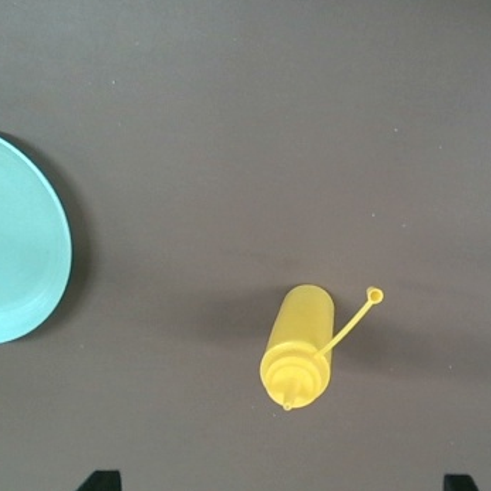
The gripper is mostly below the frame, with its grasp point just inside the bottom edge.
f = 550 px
Operator: Measure how far the yellow squeeze bottle at (296, 368) is from the gripper's fingertips. Report lengths in centimeters. Digits only.
Robot: 19
